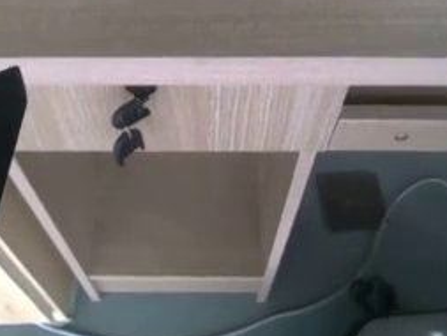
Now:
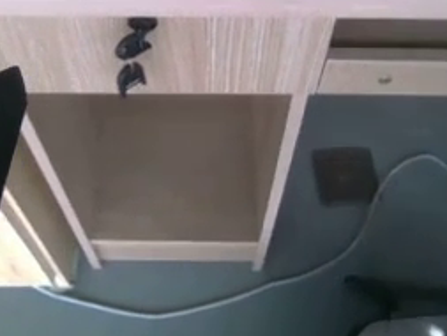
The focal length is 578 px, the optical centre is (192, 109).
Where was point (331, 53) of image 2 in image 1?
[344, 112]
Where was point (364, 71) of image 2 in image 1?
[379, 129]
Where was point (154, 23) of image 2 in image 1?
[154, 89]
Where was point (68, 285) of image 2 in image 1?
[66, 319]
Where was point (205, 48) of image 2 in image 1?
[209, 110]
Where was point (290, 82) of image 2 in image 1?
[300, 139]
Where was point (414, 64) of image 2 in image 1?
[434, 122]
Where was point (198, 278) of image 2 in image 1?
[201, 311]
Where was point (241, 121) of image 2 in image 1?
hidden
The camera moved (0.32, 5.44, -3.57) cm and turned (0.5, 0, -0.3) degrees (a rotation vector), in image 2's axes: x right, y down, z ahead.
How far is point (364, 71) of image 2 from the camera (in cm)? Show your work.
Same point in image 1: (379, 129)
Lens distortion: small
With the camera's turn undone = (379, 129) rotated by (-0.5, 0, 0.3) degrees = (379, 135)
Shift in y = 135 − 71 = 64 px
Pixels from centre = 135 − 109 = 26 px
Depth = (focal length × move down − pixels from centre × move ahead) / shift = (578 × 5.44 − 26 × (-3.57)) / 64 = (3144.32 − (-92.82)) / 64 = 3237.14 / 64 = 50.6 cm
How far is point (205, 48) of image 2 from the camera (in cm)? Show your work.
Same point in image 1: (209, 110)
Lens distortion: small
With the camera's turn undone = (209, 110) rotated by (-0.5, 0, 0.3) degrees = (209, 115)
Shift in y = 115 − 48 = 67 px
Pixels from centre = 115 − 109 = 6 px
Depth = (focal length × move down − pixels from centre × move ahead) / shift = (578 × 5.44 − 6 × (-3.57)) / 67 = (3144.32 − (-21.42)) / 67 = 3165.74 / 67 = 47.2 cm
